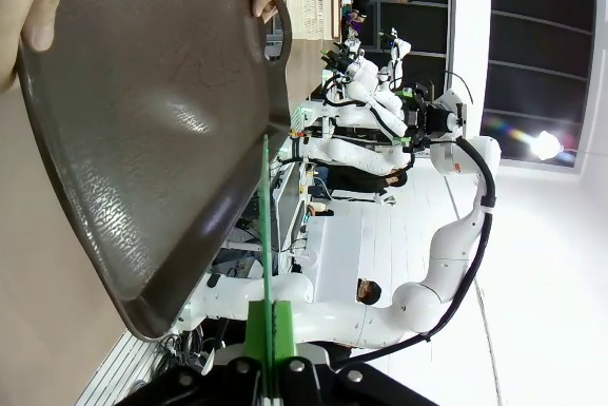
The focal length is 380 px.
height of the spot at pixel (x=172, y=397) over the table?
33.6 cm

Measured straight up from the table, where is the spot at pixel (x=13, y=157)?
0.0 cm

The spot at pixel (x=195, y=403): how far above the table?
34.0 cm

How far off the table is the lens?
37.8 cm

